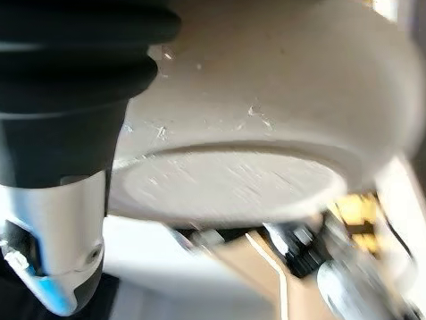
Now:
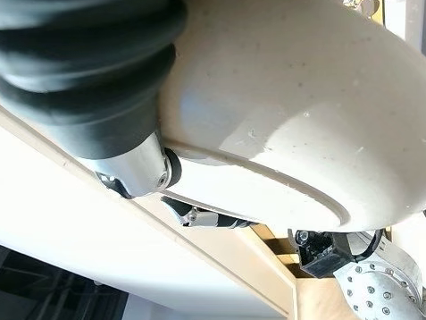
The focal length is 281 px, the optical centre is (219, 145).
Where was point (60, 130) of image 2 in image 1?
moved
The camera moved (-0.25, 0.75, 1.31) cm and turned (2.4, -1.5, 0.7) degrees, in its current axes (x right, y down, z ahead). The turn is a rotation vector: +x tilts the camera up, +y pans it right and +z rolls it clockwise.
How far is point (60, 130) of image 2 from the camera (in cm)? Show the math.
Match in image 1: it moved, so can't triangulate
Depth ≈ 7.6 cm
